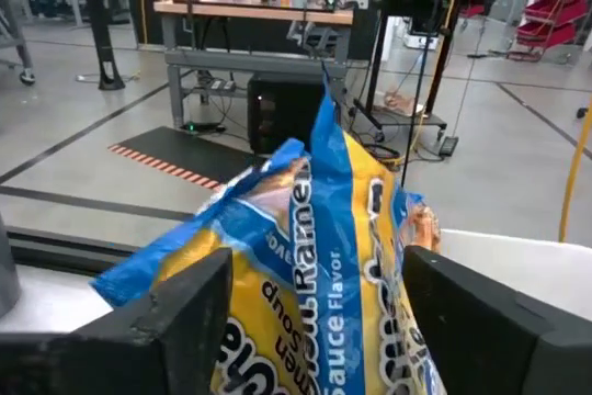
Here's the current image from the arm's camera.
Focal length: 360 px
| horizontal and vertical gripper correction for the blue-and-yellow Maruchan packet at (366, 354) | 1.2 centimetres right and 1.5 centimetres down |
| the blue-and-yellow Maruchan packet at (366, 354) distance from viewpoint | 9.3 centimetres |
